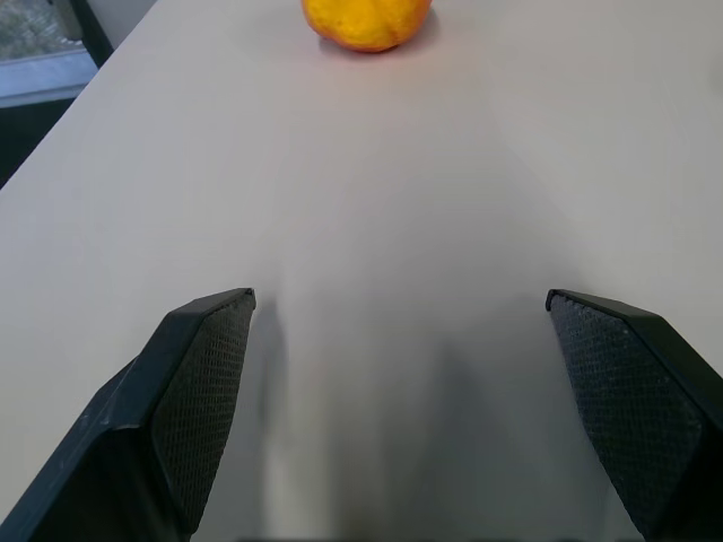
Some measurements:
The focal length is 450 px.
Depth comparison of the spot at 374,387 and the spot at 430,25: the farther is the spot at 430,25.
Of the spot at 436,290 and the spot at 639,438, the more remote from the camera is the spot at 436,290.
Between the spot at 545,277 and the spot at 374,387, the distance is 5.1 centimeters.
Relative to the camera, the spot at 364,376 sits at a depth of 9.9 centimeters.
